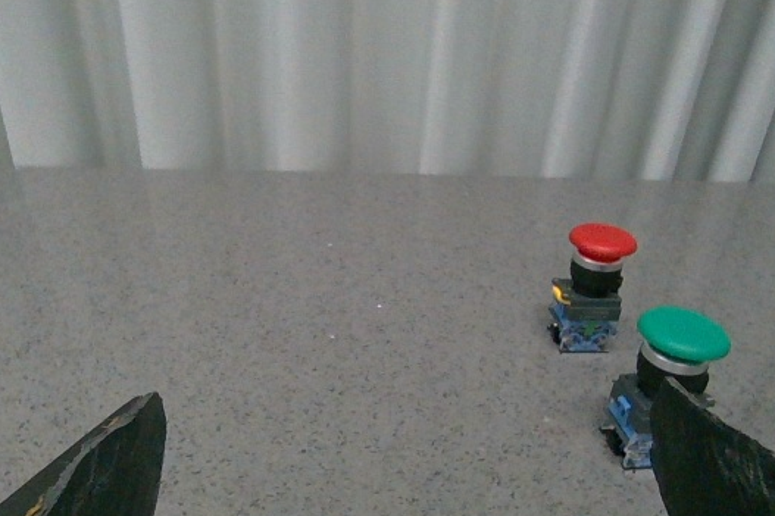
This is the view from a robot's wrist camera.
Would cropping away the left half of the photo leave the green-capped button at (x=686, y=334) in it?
Yes.
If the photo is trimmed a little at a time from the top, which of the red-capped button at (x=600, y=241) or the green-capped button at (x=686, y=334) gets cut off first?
The red-capped button.
